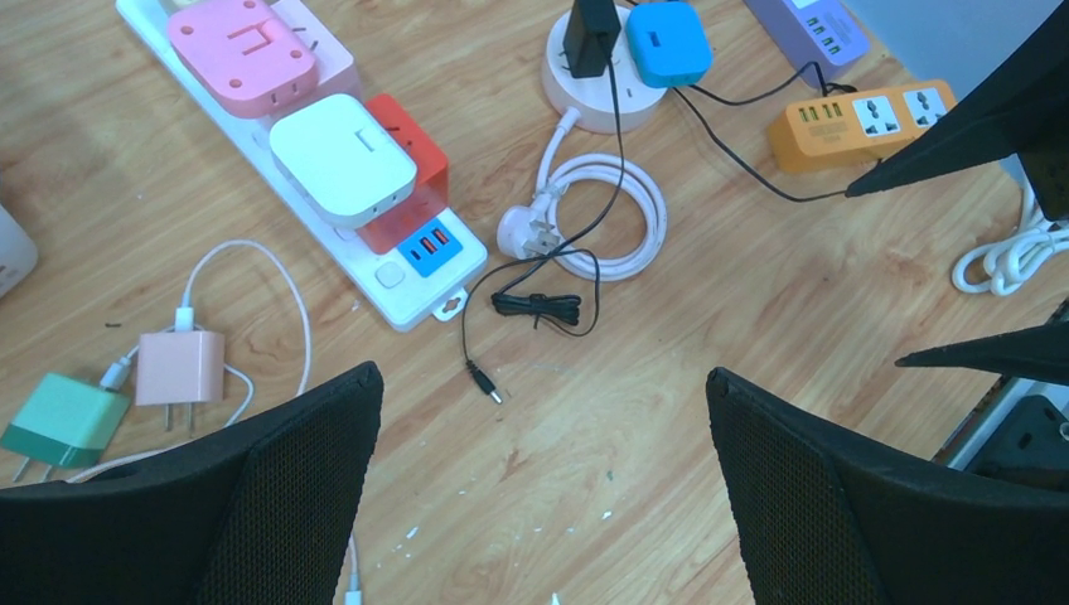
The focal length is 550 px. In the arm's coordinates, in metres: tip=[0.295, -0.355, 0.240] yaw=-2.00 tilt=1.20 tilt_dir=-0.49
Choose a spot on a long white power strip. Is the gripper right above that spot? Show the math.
Long white power strip: at (410, 296)
Spot straight below the gripper: (494, 440)
Gap right in the image ≈ -0.059 m
Gap up in the image ≈ 0.085 m
Image right, in the arm's axes = (cos(yaw), sin(yaw)) = (cos(-2.00), sin(-2.00)) = (-0.416, -0.909)
Image up, in the arm's axes = (-sin(yaw), cos(yaw)) = (0.909, -0.416)
Move = gap right × image right + gap up × image up = -0.059 × (-0.416, -0.909) + 0.085 × (0.909, -0.416) = (0.102, 0.018) m
New position = tip + move = (0.295, -0.355) + (0.102, 0.018) = (0.397, -0.337) m
Length of the move = √(0.102² + 0.018²) = 0.104 m
Lined up (within 0.02 m)? 0.104 ≥ 0.02, so no
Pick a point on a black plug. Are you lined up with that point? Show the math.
Black plug: at (591, 32)
Spot straight below the gripper: (494, 440)
Gap right in the image ≈ 0.048 m
Gap up in the image ≈ 0.261 m
Image right, in the arm's axes = (cos(yaw), sin(yaw)) = (cos(-2.00), sin(-2.00)) = (-0.416, -0.909)
Image up, in the arm's axes = (-sin(yaw), cos(yaw)) = (0.909, -0.416)
Move = gap right × image right + gap up × image up = 0.048 × (-0.416, -0.909) + 0.261 × (0.909, -0.416) = (0.217, -0.152) m
New position = tip + move = (0.295, -0.355) + (0.217, -0.152) = (0.512, -0.507) m
Length of the move = √(0.217² + (-0.152)²) = 0.265 m
Lined up (within 0.02 m)? 0.265 ≥ 0.02, so no
